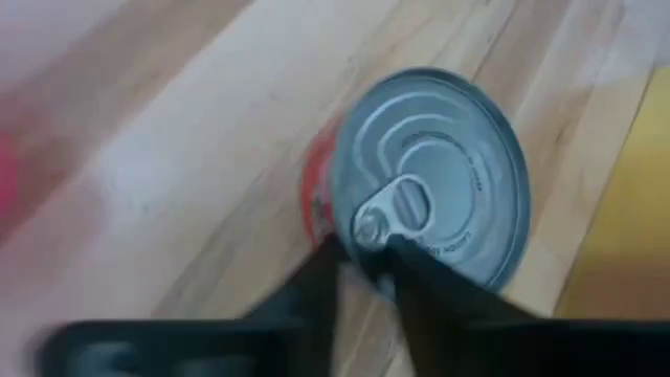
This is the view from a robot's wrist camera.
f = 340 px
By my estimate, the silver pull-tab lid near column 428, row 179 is 4.4 in from the camera.
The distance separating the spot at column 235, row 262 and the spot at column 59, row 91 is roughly 2.8 in.
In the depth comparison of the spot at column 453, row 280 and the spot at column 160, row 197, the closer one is the spot at column 453, row 280.
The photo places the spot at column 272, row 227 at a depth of 4.7 in.
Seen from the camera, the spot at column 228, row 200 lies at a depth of 4.5 in.
